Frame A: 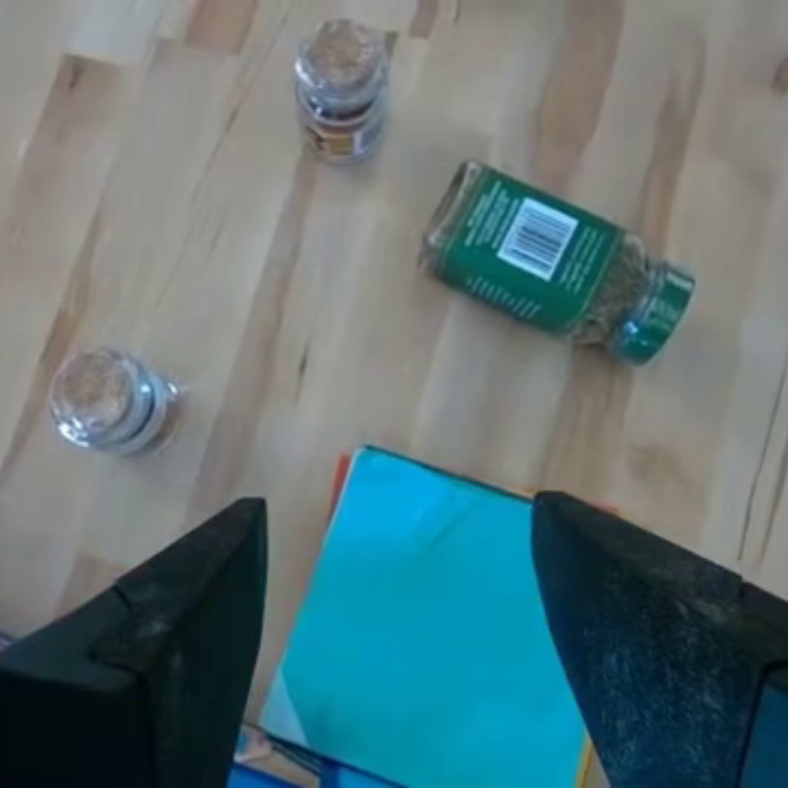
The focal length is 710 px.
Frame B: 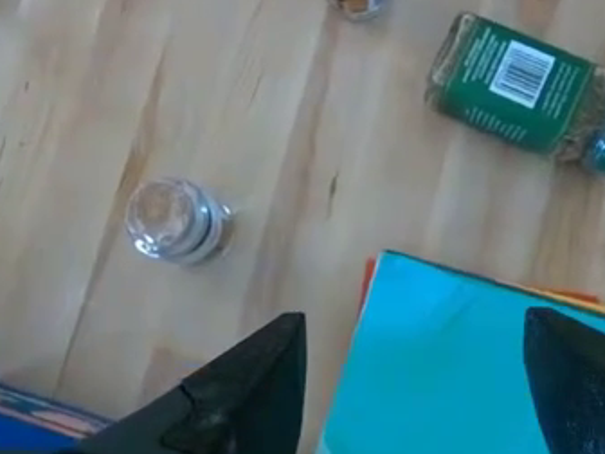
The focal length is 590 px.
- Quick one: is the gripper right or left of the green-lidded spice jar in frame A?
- Left.
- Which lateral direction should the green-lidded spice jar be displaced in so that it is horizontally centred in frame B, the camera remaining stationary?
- Left.
